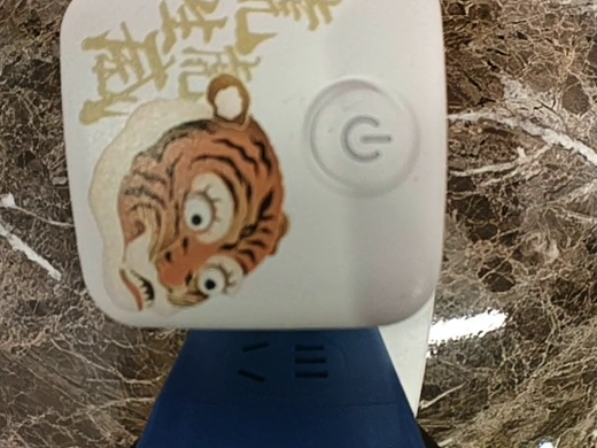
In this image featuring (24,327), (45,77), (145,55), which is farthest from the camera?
(24,327)

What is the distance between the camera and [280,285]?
0.067 m

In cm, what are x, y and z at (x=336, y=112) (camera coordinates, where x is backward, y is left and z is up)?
(-6.2, -0.6, 1.8)

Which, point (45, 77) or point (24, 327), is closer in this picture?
point (45, 77)

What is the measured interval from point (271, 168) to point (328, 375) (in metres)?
0.053

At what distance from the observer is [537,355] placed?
0.528 feet

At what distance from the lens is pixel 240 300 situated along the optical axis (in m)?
0.067

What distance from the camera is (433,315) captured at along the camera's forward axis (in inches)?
6.05

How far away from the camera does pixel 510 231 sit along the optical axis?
0.147 metres

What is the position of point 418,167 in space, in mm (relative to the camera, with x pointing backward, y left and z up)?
(-64, -20, 10)

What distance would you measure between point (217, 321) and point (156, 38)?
5.0 cm

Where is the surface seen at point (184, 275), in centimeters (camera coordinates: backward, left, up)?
(-6.6, 2.0, -0.9)

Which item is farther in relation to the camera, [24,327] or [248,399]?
[24,327]

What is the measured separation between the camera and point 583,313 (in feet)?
0.515

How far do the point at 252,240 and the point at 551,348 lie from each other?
17.4 centimetres

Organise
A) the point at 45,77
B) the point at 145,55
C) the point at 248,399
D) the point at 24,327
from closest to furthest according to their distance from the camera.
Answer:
the point at 145,55 < the point at 248,399 < the point at 45,77 < the point at 24,327

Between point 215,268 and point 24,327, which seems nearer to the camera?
point 215,268

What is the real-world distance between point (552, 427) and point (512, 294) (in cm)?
10.3

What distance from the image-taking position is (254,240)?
0.215 feet

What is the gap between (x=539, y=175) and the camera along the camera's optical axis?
14.2 cm

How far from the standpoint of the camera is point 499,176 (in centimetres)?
14.2

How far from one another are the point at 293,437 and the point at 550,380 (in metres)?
0.169

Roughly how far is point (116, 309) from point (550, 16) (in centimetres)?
18.4
